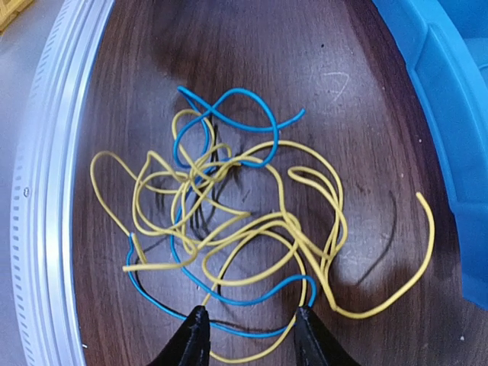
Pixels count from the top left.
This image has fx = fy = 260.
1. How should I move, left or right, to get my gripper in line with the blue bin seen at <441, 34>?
Right.
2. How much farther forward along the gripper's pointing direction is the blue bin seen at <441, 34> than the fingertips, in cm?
2.4 cm.
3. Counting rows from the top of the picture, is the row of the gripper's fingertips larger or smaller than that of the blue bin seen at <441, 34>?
Larger.
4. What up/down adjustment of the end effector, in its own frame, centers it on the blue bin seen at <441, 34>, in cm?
11.1 cm up.
